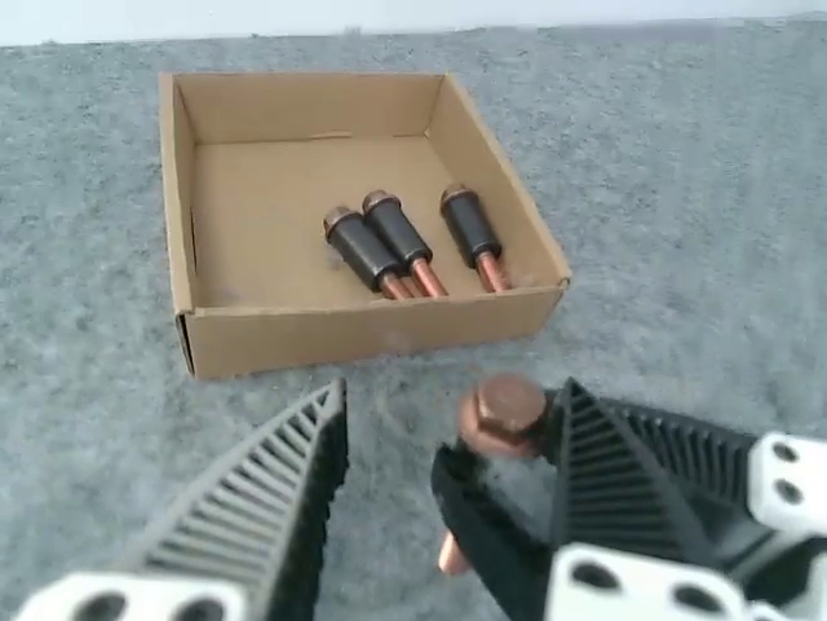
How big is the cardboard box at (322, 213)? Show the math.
True size ≈ 15.1 cm
Opposite edges: (167, 228), (529, 195)
Size in pixels = √((529 - 167)² + (228 - 195)²) = 364 px
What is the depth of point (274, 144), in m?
0.31
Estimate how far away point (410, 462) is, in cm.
20.8
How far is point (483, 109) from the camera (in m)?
0.38
